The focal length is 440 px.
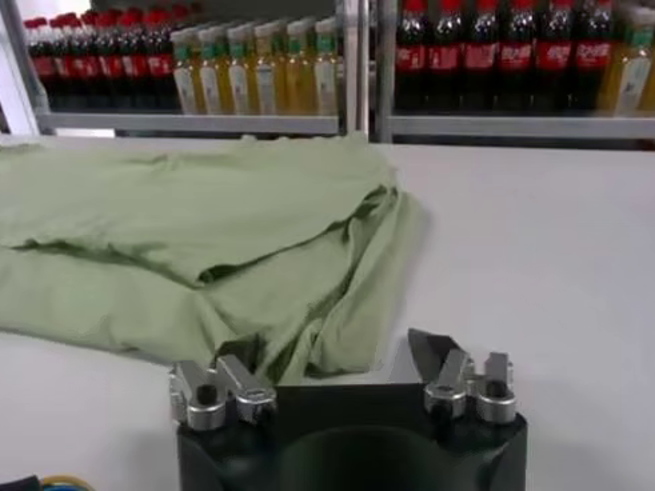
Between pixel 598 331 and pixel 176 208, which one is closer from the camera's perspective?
pixel 598 331

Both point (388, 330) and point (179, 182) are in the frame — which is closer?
point (388, 330)

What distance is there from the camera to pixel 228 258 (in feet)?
1.018

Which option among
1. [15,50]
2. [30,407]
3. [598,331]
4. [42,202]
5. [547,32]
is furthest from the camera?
[15,50]

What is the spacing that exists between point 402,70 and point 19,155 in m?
0.726

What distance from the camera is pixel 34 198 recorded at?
0.443 meters

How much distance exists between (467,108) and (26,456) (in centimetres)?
97.8

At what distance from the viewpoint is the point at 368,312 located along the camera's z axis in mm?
262

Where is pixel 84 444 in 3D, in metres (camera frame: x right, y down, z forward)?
(-0.107, 0.088, 0.191)

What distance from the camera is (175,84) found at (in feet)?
3.659

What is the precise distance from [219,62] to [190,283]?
915 millimetres

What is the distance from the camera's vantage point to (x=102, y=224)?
0.360 m

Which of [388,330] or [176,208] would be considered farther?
[176,208]

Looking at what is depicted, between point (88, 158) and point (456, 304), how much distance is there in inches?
19.67

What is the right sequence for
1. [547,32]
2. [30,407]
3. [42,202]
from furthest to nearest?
[547,32]
[42,202]
[30,407]

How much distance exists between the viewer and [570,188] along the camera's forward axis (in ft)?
1.363

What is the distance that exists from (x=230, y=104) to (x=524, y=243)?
92.5 centimetres

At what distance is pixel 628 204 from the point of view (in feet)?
1.250

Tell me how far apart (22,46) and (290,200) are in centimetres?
209.9

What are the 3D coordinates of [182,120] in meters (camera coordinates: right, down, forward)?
(-0.366, -0.313, 1.112)

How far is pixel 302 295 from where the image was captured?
277mm

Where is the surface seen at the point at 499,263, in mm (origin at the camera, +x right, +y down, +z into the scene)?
(119, 12, 305)

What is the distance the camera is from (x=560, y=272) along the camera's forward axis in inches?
11.49
